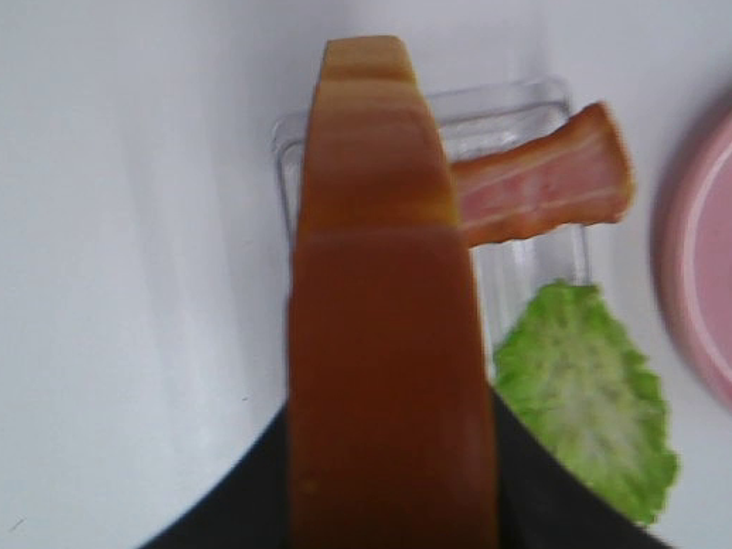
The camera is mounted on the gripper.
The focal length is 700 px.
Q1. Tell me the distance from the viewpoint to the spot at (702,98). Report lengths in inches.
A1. 14.4 in.

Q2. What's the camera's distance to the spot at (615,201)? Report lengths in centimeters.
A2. 27.7 cm.

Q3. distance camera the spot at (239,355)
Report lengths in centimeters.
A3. 34.2 cm.

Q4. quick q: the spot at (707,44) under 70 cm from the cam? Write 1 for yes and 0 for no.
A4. 1

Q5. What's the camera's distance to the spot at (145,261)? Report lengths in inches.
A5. 13.0 in.

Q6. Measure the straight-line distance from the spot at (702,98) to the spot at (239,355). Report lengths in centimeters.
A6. 27.6 cm.

